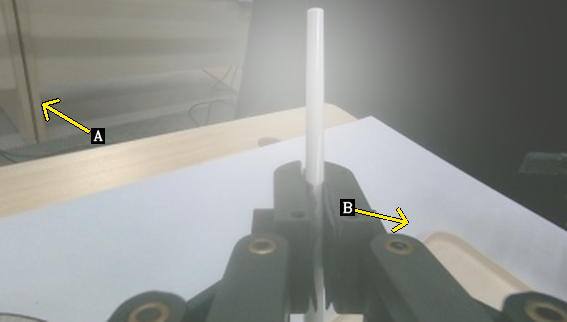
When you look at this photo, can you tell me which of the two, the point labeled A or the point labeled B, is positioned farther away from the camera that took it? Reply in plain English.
The point labeled A is the more distant one.
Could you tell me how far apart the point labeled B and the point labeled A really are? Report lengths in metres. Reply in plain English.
Roughly 1.74 m in a straight line.
